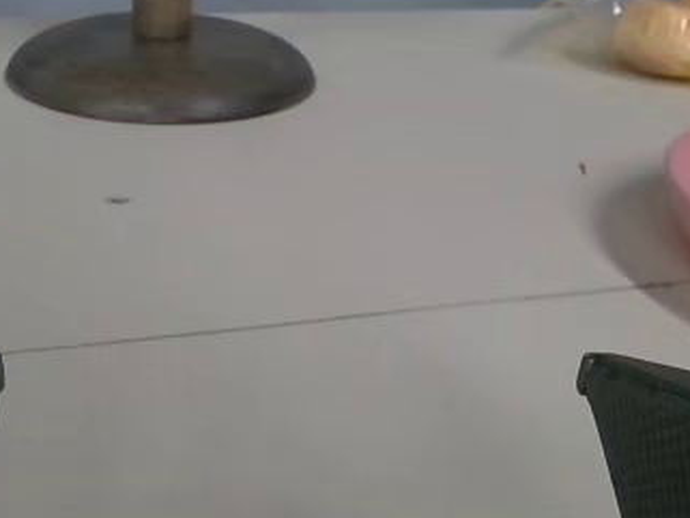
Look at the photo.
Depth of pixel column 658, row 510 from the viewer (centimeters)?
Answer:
Approximately 9.0 cm.
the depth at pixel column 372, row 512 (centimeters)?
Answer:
Maybe 17.9 cm.
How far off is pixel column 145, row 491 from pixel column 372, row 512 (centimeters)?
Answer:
approx 4.9 cm
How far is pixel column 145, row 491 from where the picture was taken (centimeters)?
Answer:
Estimated at 17.6 cm.
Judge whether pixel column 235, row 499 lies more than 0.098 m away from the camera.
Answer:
Yes.
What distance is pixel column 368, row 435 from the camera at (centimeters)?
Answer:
Roughly 20.4 cm.
